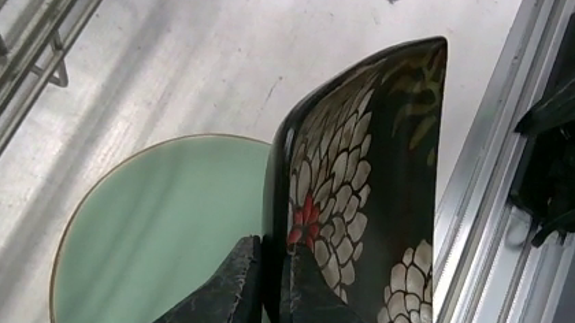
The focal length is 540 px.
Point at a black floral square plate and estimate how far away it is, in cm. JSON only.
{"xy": [368, 201], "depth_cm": 24.2}
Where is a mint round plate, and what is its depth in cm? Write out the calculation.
Pixel: (163, 229)
Opposite edges: (50, 310), (265, 143)
Apparent span = √((265 - 50)² + (310 - 143)²) = 272 px
Real span ≈ 16.8 cm
Distance from the camera = focal length × real span / apparent span = 540 × 16.8 / 272 = 33.4 cm
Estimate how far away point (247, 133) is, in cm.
37.3
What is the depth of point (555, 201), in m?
0.442
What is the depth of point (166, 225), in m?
0.342
